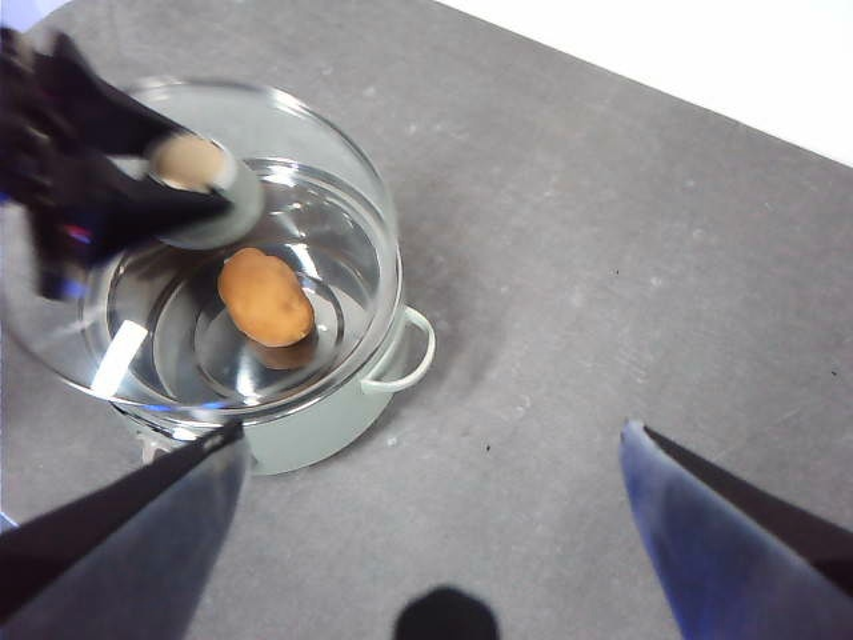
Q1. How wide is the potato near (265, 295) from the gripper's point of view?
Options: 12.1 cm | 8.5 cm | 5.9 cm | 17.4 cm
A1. 5.9 cm

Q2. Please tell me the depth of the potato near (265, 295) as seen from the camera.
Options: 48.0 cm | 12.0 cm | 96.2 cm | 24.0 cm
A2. 48.0 cm

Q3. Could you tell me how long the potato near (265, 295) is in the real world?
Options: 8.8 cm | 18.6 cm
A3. 8.8 cm

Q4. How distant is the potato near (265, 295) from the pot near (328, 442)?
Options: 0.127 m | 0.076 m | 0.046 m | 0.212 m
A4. 0.127 m

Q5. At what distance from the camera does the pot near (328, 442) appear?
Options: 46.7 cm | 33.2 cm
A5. 46.7 cm

